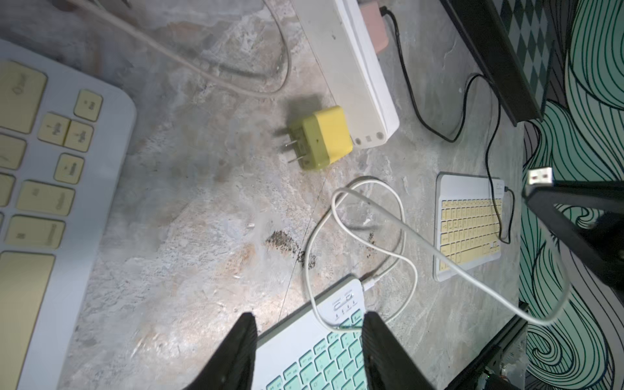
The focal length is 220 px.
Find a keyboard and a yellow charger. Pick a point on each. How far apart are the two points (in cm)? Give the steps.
Keyboard: at (68, 115), depth ≈ 12.0 cm
Yellow charger: at (319, 133), depth ≈ 17.5 cm
Difference in the image plane ≈ 14.1 cm
Depth difference = 17.5 − 12.0 = 5.5 cm
Distance = √(difference in the image plane² + depth difference²) = √(14.1² + 5.5²) = 15.1 cm
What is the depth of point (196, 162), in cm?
15.5
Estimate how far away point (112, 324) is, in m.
0.134
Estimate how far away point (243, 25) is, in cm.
16.7
